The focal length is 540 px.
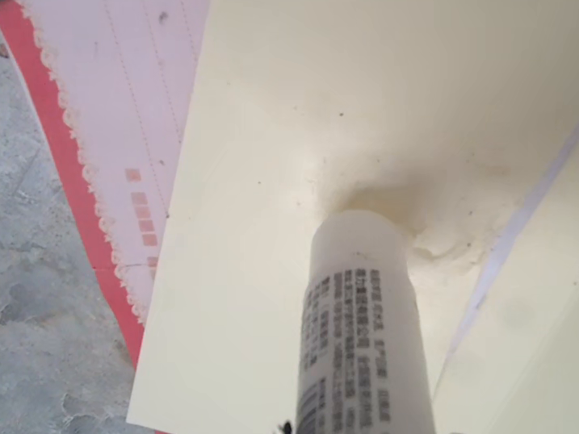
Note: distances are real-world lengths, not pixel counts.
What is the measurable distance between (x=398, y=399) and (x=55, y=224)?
0.389 ft

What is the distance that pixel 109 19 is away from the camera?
13.1 centimetres

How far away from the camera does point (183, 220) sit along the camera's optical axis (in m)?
0.158

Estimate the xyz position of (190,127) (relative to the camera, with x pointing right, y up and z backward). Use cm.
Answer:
(-2.5, 2.2, -14.2)

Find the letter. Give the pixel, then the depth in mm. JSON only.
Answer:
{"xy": [545, 186], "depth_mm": 130}

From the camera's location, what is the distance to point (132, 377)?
0.638ft

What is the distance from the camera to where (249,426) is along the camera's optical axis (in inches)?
7.65

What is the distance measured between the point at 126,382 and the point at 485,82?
0.148m

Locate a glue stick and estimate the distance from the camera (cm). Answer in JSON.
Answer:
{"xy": [355, 311], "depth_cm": 10.6}

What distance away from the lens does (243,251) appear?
0.159m

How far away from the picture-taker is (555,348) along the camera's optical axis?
152 millimetres

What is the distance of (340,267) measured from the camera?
0.118m

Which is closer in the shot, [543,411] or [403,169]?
[403,169]

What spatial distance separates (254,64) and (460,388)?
0.110 m

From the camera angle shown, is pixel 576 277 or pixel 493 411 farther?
pixel 493 411

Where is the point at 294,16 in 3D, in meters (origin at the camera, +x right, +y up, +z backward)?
(0.001, 0.043, -0.121)

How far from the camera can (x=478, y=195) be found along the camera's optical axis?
134mm

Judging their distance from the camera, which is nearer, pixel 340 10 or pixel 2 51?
pixel 340 10

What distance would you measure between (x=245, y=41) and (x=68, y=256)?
0.286ft
